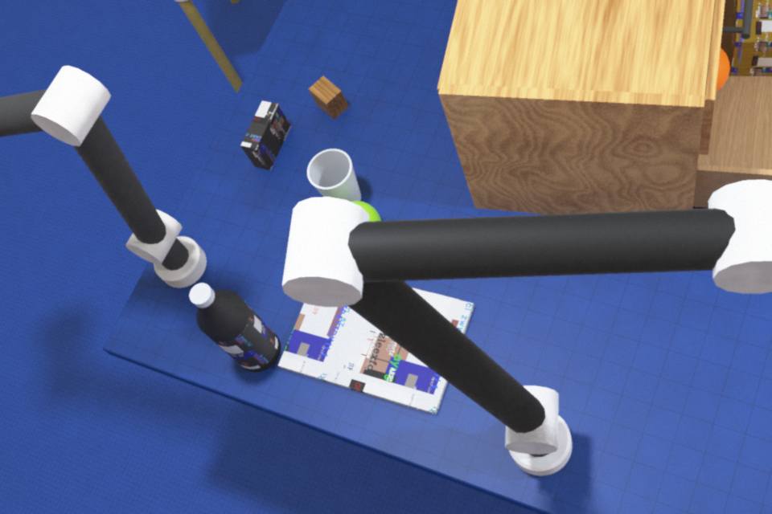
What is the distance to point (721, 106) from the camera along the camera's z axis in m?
1.39

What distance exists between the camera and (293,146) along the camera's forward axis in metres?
1.57

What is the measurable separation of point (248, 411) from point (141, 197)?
97.6cm

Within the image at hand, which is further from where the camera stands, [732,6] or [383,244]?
[732,6]

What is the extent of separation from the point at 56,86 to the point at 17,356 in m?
1.51

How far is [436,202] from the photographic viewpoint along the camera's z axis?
57.40 inches

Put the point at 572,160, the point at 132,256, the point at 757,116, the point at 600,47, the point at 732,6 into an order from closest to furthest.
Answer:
the point at 600,47
the point at 572,160
the point at 757,116
the point at 732,6
the point at 132,256

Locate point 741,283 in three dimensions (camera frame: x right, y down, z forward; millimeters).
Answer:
(278, 21, 734)

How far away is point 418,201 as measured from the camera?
146.6 cm

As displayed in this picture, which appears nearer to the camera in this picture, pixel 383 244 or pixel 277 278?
pixel 383 244

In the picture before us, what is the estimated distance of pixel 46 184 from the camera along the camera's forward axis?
2567 mm

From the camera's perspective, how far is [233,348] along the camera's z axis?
131.3 cm

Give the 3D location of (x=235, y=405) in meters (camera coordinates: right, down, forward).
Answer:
(-0.344, 0.341, 2.149)

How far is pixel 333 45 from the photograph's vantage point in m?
1.64

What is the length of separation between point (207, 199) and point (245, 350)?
1.121 ft

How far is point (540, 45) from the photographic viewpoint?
1168 mm

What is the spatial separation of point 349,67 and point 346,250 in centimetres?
93.9
